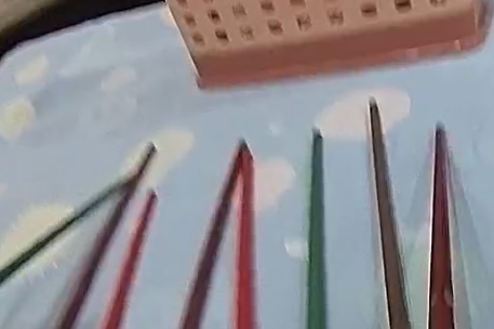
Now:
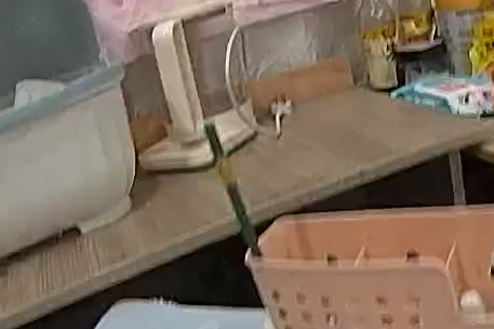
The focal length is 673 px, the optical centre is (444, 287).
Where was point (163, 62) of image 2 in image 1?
out of view
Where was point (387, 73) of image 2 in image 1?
out of view
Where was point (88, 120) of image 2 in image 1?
out of view
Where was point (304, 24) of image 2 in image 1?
out of view
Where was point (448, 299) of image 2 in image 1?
out of view
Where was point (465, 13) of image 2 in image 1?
out of view
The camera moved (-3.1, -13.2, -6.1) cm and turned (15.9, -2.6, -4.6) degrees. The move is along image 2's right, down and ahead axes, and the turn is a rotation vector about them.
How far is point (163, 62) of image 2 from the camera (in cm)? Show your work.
Match in image 1: out of view, so can't triangulate
Estimated depth ~ 80.4 cm
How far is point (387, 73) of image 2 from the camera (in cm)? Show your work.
Match in image 1: out of view, so can't triangulate
Estimated depth ~ 112.8 cm
